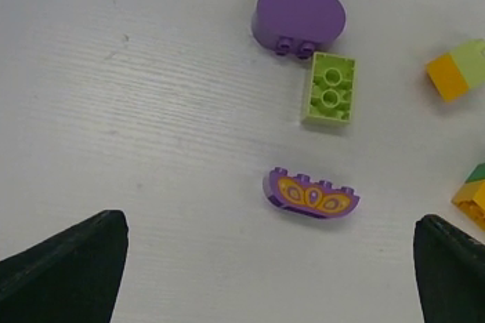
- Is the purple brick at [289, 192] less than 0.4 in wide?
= no
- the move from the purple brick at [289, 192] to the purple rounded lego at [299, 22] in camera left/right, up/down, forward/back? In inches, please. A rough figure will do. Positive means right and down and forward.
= 0, -5, 1
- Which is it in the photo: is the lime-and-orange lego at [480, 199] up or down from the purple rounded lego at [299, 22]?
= down
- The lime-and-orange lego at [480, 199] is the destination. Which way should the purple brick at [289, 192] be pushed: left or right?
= right
